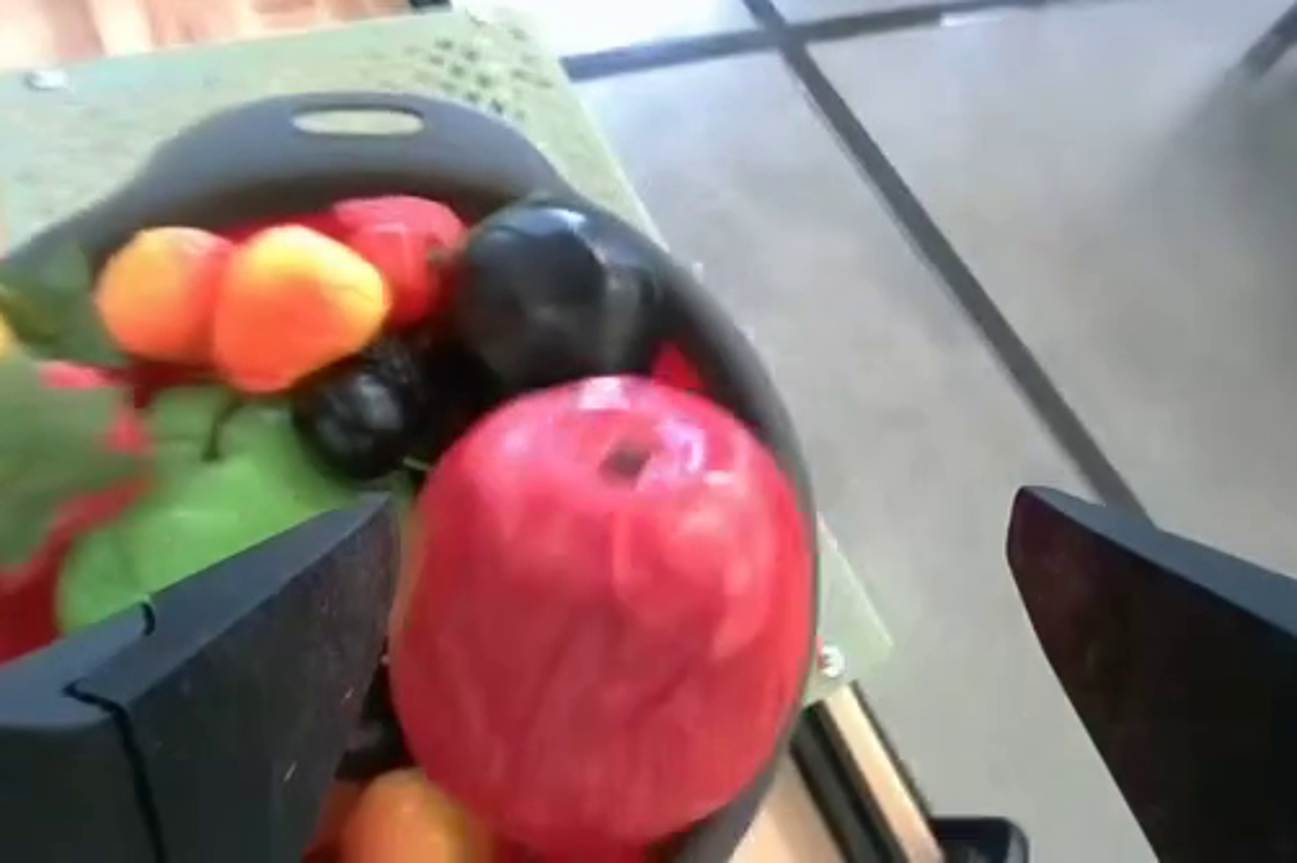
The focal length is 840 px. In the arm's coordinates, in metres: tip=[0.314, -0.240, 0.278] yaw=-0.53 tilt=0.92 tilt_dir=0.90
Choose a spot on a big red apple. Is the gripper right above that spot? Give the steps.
Big red apple: at (598, 608)
Where the gripper would land: (678, 608)
Offset right in the image ≈ -0.013 m
Offset up in the image ≈ 0.000 m
Image right, in the arm's axes = (cos(yaw), sin(yaw)) = (cos(-0.53), sin(-0.53)) = (0.863, -0.506)
Image up, in the arm's axes = (-sin(yaw), cos(yaw)) = (0.506, 0.863)
Move = offset right × image right + offset up × image up = -0.013 × (0.863, -0.506) + 0.000 × (0.506, 0.863) = (-0.011, 0.007) m
Goal = tip + move = (0.314, -0.240) + (-0.011, 0.007) = (0.303, -0.233) m
Length of the move = √((-0.011)² + 0.007²) = 0.013 m
Lined up (within 0.02 m)? 0.013 < 0.02, so yes
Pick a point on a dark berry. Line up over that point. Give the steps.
Dark berry: at (549, 295)
Where the gripper would land: (678, 608)
Offset right in the image ≈ -0.023 m
Offset up in the image ≈ 0.077 m
Image right, in the arm's axes = (cos(yaw), sin(yaw)) = (cos(-0.53), sin(-0.53)) = (0.863, -0.506)
Image up, in the arm's axes = (-sin(yaw), cos(yaw)) = (0.506, 0.863)
Move = offset right × image right + offset up × image up = -0.023 × (0.863, -0.506) + 0.077 × (0.506, 0.863) = (0.019, 0.078) m
Goal = tip + move = (0.314, -0.240) + (0.019, 0.078) = (0.333, -0.162) m
Length of the move = √(0.019² + 0.078²) = 0.080 m
Lined up already (within 0.02 m)? 0.080 ≥ 0.02, so no
